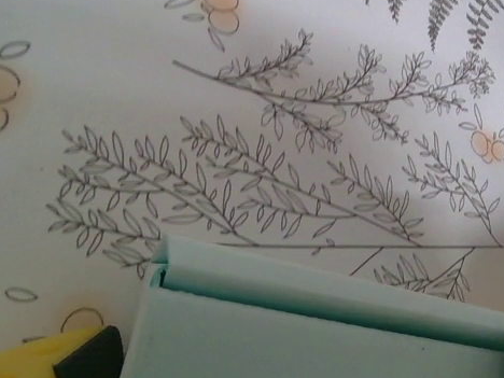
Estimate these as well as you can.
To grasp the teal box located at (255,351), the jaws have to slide left.
